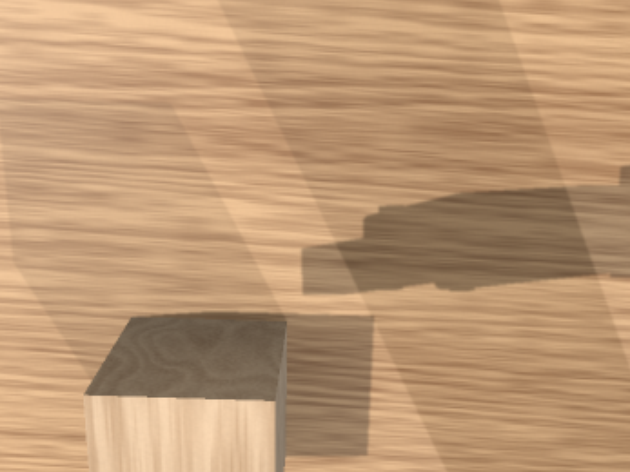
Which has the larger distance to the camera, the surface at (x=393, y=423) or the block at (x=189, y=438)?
Looks like the surface at (x=393, y=423).
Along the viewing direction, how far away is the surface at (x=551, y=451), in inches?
Its depth is about 7.8 inches.
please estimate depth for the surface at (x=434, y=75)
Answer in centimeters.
The depth is 17.0 centimeters.
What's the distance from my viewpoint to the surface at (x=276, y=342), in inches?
About 7.0 inches.
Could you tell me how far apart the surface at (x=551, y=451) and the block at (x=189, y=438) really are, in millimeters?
Close to 95 millimeters.
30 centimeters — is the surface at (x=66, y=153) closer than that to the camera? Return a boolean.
True
